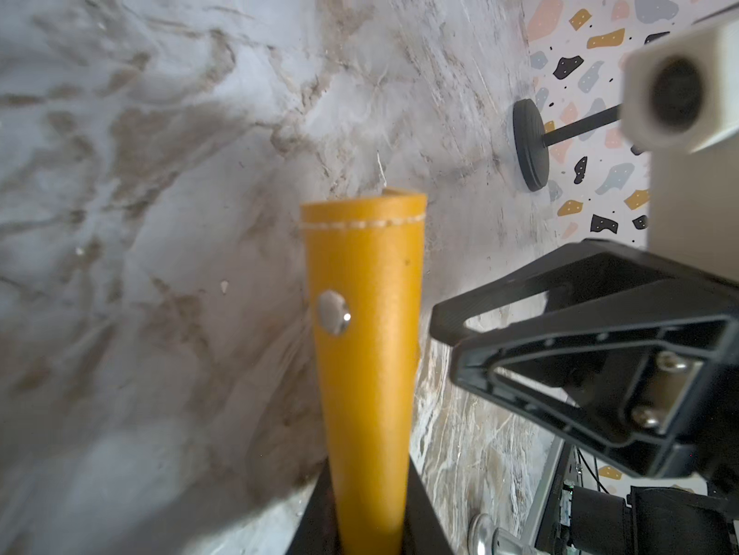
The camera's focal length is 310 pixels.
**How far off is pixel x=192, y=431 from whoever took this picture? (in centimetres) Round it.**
about 9 cm

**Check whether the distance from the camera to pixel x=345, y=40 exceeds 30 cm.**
no

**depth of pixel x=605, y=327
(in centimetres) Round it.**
about 10 cm

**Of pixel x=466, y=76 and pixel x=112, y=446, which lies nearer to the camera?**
pixel x=112, y=446

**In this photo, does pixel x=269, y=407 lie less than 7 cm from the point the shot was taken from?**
no

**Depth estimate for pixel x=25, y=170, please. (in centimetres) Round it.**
about 7 cm

